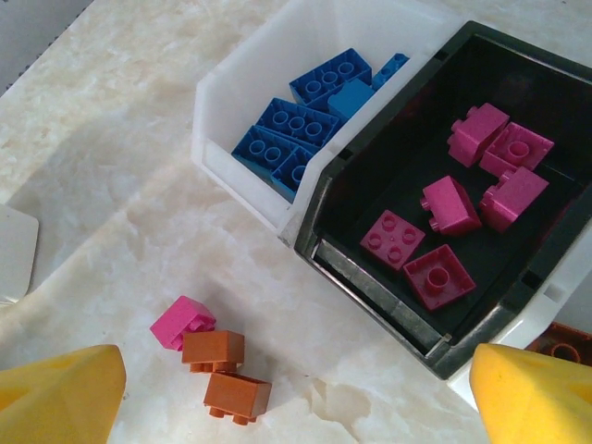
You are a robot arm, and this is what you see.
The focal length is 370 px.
If a pointer moved straight across the picture from left to right, would it pass the pink brick located at x=474, y=134 before the orange lego located at x=210, y=351? -> no
Which direction, right or left from the camera's perspective, does the blue brick located at x=321, y=82 travel if someone pushes it directly away from the pink lego located at x=445, y=198? -> left
To hide the pink lego located at x=445, y=198, which half of the photo should you cover, the right or left? -> right
